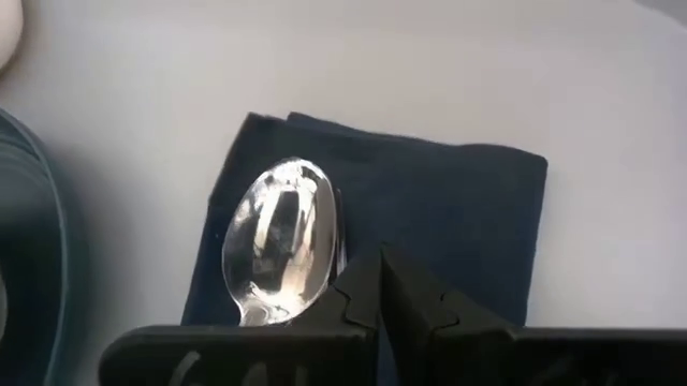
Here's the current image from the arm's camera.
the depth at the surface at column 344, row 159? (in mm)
about 140 millimeters
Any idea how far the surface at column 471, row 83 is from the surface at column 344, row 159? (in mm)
about 61 millimeters
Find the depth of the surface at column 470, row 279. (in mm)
about 118 millimeters
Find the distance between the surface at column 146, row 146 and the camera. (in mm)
about 169 millimeters
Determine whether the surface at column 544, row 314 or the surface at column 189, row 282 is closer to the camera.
the surface at column 544, row 314
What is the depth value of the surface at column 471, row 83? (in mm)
about 142 millimeters
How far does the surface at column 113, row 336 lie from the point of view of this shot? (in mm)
about 149 millimeters
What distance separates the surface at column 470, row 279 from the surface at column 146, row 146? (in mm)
about 158 millimeters
